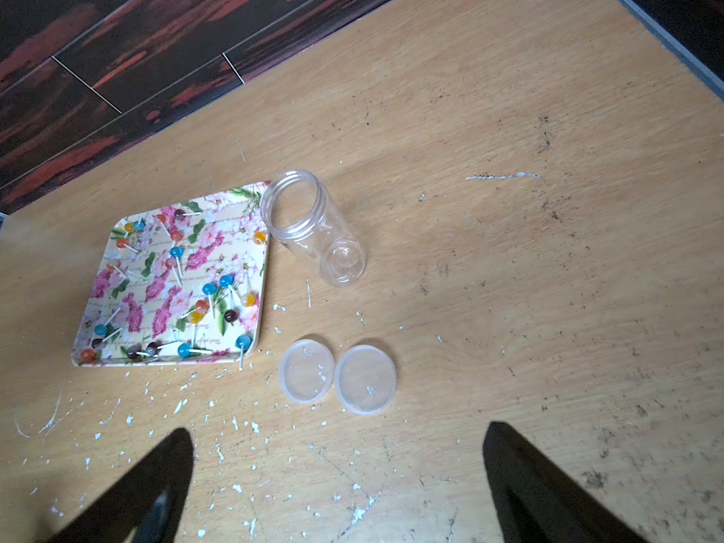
Q: What's the approach distance from the fingertips to the flower-print tray at [139, 295], in centimeters? Leave out the unit.
A: 29.6
Q: to reach the jar at [296, 227] the gripper should move how much each direction in its frame
(in centimeters) Leave out the unit. Positive means right and down and forward.
A: [-2.9, -1.4, 14.8]
Q: Measure how far the translucent lid at [365, 381] is from the gripper's fingertips. (in centimeters) Leave out the unit.
A: 18.6
Q: What's the left-right separation from the fingertips to the flower-print tray at [139, 295], in centimeters? Leave out the unit. Count right as positive.
A: -27.2
